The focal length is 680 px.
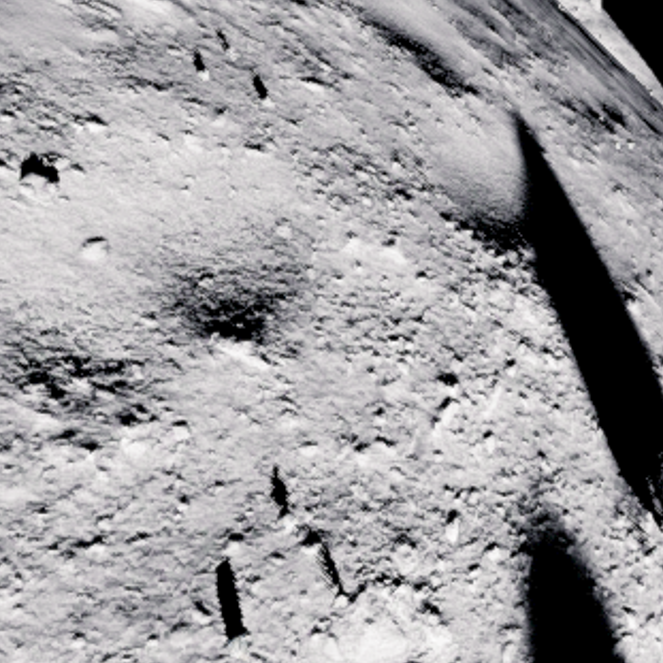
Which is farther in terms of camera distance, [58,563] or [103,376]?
[103,376]

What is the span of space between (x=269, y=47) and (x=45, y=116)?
977 millimetres

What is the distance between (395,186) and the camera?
7.82 ft

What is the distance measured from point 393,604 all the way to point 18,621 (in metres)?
0.77

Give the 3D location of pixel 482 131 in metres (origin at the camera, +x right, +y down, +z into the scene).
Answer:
(0.73, -0.95, 3.13)

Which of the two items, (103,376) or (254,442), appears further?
(254,442)

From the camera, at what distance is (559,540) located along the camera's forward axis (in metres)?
2.00

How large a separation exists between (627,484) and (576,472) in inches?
11.5

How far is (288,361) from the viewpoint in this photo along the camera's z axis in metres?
1.73

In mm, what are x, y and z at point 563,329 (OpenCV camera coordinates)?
(911, -10, 2546)

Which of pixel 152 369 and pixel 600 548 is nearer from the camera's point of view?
pixel 152 369

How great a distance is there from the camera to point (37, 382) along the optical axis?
4.63 ft

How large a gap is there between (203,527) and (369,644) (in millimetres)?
457

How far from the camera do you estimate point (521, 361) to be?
2289 mm

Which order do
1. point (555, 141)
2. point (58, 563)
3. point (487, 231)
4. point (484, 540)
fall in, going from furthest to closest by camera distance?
point (555, 141)
point (487, 231)
point (484, 540)
point (58, 563)

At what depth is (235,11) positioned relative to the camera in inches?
94.6

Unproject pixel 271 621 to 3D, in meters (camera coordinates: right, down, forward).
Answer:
(-0.11, 0.59, 1.45)

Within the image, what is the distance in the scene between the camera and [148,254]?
5.43ft

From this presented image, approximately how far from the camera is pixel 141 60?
77.2 inches

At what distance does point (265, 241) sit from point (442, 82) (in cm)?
175

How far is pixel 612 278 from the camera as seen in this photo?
311 centimetres

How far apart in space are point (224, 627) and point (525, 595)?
2.82 ft

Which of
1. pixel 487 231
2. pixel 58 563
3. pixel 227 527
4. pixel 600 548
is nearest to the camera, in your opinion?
pixel 58 563
